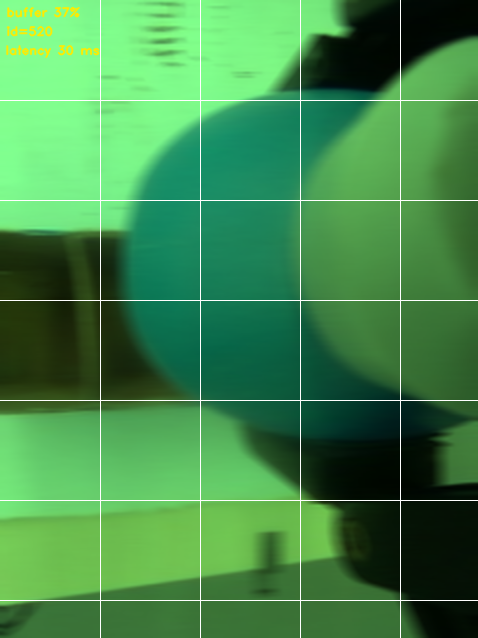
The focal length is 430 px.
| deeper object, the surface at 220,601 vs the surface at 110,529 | The surface at 220,601 |
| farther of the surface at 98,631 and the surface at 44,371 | The surface at 98,631 |
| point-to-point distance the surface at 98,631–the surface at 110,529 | 85.2 cm |
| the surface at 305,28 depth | 43.7 cm |
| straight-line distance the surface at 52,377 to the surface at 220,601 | 96.2 cm |
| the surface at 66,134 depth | 39.5 cm |
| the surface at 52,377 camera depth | 38.6 cm |
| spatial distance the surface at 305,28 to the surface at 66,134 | 25.7 cm |
